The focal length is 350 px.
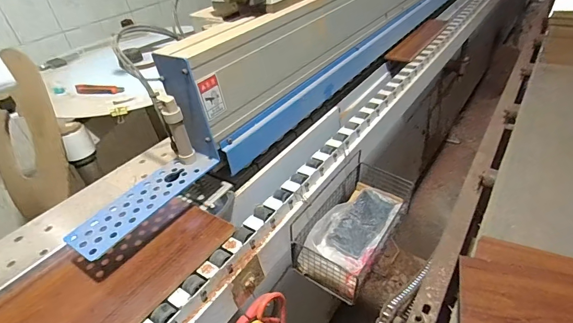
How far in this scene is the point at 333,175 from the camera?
69.7 cm

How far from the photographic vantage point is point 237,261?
0.530 m

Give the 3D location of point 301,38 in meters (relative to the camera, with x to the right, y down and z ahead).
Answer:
(0.034, -0.255, 0.729)

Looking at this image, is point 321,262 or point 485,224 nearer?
point 321,262

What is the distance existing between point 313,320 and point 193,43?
3.192ft

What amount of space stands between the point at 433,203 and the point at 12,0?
2334 millimetres

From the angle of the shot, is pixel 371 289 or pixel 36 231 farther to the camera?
pixel 371 289

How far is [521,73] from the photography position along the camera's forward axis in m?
1.586

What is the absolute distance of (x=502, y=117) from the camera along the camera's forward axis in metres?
1.262

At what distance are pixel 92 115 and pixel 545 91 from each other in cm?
146.6

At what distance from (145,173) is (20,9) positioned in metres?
1.756

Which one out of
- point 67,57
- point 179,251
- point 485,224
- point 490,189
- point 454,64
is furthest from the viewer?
point 454,64

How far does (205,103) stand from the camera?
54.8cm

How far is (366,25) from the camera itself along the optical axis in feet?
2.965

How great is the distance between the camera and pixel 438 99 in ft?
5.602

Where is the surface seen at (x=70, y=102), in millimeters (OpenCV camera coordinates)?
(-617, -171, 1061)

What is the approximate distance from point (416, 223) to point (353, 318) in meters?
0.534

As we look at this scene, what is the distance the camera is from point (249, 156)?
0.655 m

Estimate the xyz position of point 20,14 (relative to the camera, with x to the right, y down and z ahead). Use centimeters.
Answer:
(-131.3, -72.8, 184.9)

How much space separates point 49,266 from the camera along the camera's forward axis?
531 millimetres

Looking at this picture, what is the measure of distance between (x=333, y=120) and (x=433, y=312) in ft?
1.593

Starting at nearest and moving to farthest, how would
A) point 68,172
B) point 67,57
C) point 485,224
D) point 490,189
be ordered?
point 485,224 → point 490,189 → point 68,172 → point 67,57

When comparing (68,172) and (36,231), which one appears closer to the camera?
(36,231)
